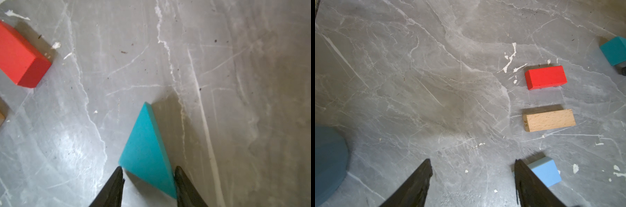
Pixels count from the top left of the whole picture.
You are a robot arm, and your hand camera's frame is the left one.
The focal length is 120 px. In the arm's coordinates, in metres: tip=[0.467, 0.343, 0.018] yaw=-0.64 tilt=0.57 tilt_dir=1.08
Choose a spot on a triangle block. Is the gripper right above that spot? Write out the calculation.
Triangle block: pixel (145, 145)
Spot straight below the gripper: (144, 172)
Offset right in the picture ≈ 0.002 m
Offset up in the picture ≈ 0.021 m
Picture right, in the arm's axes = (cos(yaw), sin(yaw)) = (cos(-0.64), sin(-0.64)) = (0.802, -0.597)
Picture up, in the arm's axes = (-sin(yaw), cos(yaw)) = (0.597, 0.802)
Move = offset right * picture right + offset up * picture up = 0.002 * (0.802, -0.597) + 0.021 * (0.597, 0.802) = (0.014, 0.016) m
Goal = tip + move = (0.467, 0.343) + (0.014, 0.016) = (0.481, 0.359) m
Distance to move = sqrt(0.014^2 + 0.016^2) = 0.021 m
Lined up (within 0.02 m)? 0.021 >= 0.02, so no
